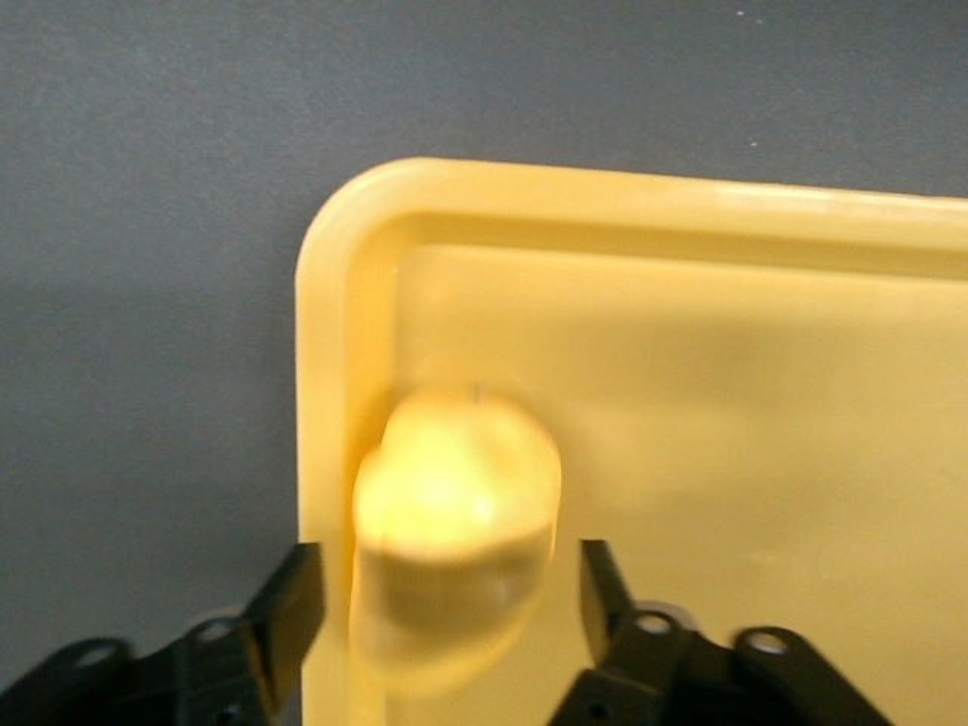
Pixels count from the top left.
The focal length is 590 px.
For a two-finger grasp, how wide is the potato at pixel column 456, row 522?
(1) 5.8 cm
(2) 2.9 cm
1
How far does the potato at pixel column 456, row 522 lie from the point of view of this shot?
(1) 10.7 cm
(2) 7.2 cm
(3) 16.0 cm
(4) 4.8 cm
3
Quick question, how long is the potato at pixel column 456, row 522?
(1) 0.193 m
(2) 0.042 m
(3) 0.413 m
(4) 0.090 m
4
